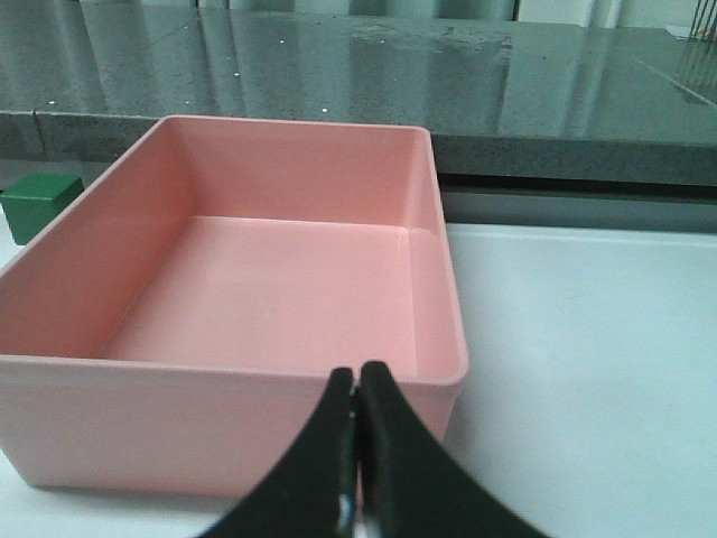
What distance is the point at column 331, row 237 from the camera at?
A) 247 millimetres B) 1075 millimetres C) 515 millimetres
C
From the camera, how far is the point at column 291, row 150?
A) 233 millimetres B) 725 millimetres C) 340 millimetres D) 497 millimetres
D
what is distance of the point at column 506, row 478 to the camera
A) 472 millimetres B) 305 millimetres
B
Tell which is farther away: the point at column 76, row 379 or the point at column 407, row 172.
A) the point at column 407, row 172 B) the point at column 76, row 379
A
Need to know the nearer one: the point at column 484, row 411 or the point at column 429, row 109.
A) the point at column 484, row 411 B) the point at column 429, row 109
A
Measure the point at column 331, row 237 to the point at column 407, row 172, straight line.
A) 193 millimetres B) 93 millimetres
B
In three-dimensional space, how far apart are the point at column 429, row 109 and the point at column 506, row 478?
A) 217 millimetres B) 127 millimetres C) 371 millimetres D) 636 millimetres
C
